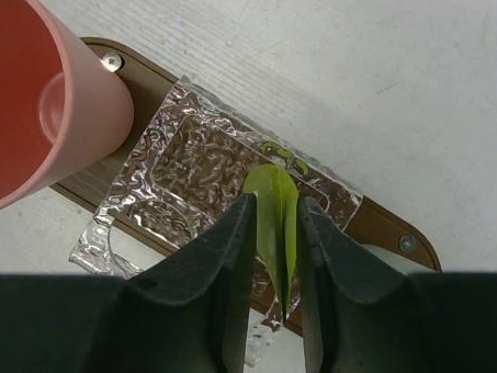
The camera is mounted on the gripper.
**Question:** Is the fingertip distance to the brown tray near (374, 225) shorter than 9.8 centimetres?
**Answer:** No

